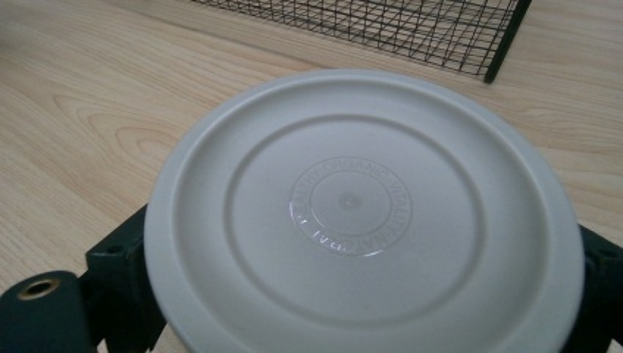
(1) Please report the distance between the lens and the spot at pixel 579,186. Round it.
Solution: 0.17 m.
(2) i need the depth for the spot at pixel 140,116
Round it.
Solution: 0.22 m.
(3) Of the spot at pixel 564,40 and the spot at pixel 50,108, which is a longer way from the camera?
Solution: The spot at pixel 564,40.
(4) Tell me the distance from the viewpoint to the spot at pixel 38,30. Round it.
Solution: 0.31 m.
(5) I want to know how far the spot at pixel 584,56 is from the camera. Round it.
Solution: 0.25 m.
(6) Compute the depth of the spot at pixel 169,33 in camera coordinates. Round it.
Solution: 0.30 m.
